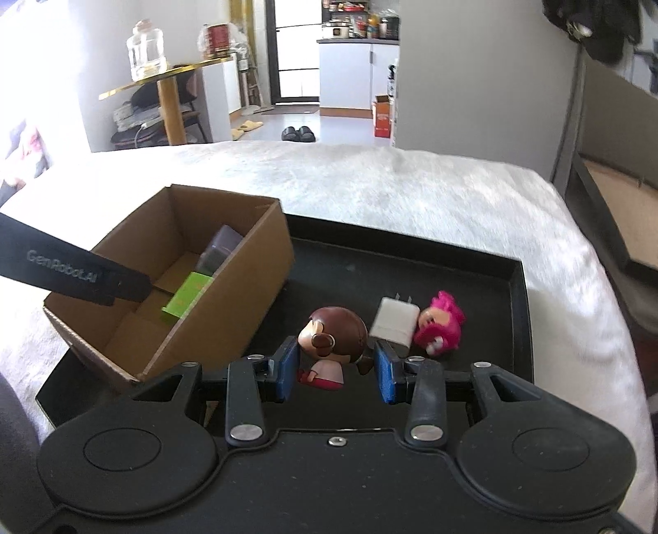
In the comparison between the shallow black plastic tray located at 485,267 and the white fuzzy blanket located at 411,189, the closer to the camera is the shallow black plastic tray.
Of the spot at 105,391 and the spot at 572,341, the camera is farther from the spot at 572,341.
Measured from the camera, the spot at 482,124 is 128.4 centimetres away.
The scene depth at the spot at 440,72 is 117.1 centimetres.
The shallow black plastic tray located at 485,267 and the white fuzzy blanket located at 411,189 are 23.1 centimetres apart.
In camera coordinates, the spot at 444,351 has a depth of 24.7 centimetres.
